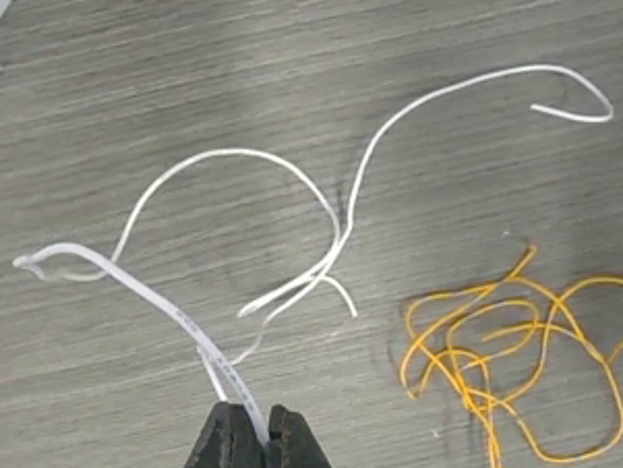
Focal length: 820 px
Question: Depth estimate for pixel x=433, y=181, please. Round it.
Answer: I'd estimate 0.31 m.

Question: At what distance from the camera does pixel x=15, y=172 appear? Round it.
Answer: That's 0.30 m.

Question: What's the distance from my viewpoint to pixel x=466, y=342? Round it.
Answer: It's 0.32 m away.

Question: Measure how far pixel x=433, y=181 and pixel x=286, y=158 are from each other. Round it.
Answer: Roughly 0.06 m in a straight line.

